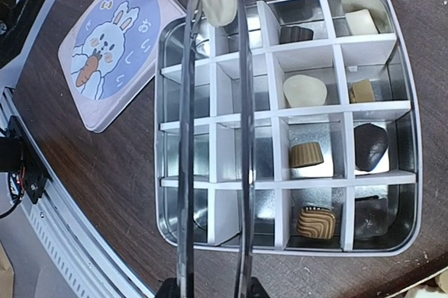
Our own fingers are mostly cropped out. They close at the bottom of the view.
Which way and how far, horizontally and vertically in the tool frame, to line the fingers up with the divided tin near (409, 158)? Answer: 13.2 cm to the right; 2.7 cm up
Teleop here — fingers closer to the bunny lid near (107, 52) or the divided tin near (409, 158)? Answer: The divided tin
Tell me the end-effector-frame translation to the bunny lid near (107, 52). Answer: 12.8 cm to the left; 8.0 cm up; 25.7 cm forward
